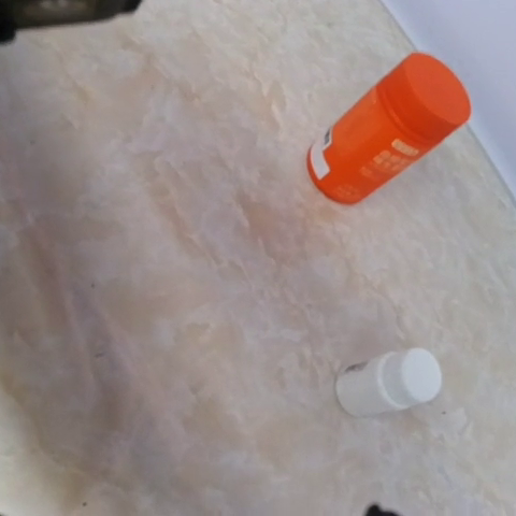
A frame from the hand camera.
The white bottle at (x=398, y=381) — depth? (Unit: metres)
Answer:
0.270m
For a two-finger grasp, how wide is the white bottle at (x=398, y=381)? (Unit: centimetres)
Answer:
3.0cm
